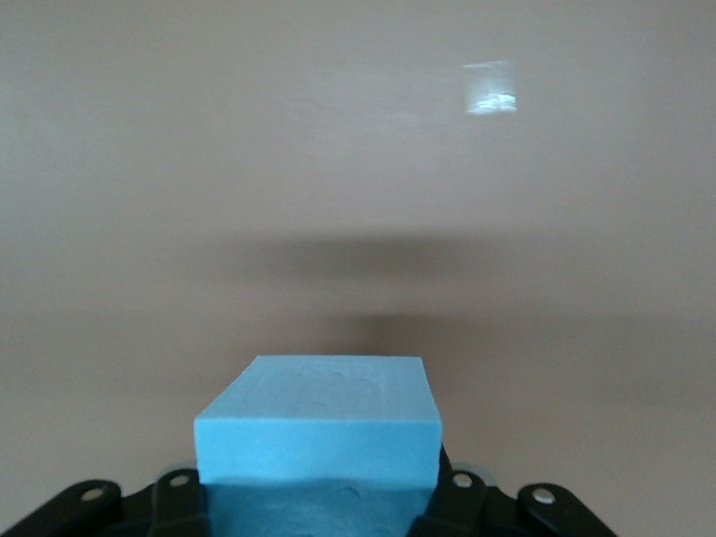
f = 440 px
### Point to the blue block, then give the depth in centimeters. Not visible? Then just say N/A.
<319, 430>, 10.6 cm

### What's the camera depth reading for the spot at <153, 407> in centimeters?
32.6 cm.

